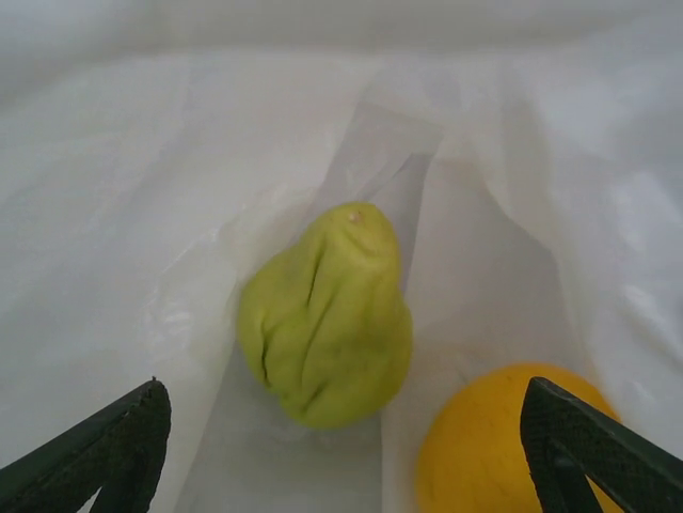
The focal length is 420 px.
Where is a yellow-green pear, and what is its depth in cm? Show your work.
Location: (326, 323)
Endpoints: (266, 386), (401, 267)
Span in pixels = √((401 − 266)² + (386 − 267)²) = 180 px
Physical span ≈ 6.4 cm
Depth = focal length × physical span ÷ span in pixels = 420 × 6.4 ÷ 180 = 14.9 cm
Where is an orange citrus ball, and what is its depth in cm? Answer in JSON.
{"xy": [473, 469], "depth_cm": 12.6}
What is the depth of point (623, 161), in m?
0.282
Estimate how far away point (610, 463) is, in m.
0.065
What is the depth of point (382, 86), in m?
0.293
